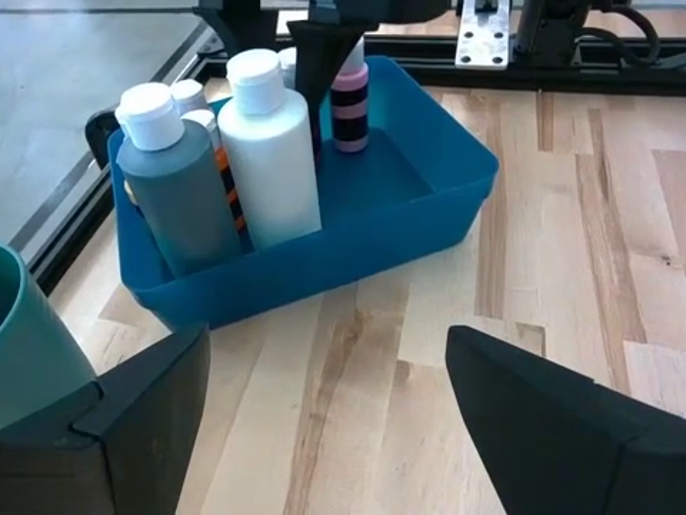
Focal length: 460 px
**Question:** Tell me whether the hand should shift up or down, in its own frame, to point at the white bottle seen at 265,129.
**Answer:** up

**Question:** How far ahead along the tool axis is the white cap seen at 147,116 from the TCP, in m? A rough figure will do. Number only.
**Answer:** 0.13

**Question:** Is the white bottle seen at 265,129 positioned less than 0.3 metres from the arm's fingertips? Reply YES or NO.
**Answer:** YES

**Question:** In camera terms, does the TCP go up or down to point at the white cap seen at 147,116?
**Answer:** up

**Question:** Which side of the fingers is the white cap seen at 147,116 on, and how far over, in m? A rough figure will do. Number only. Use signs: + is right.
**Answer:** -0.08

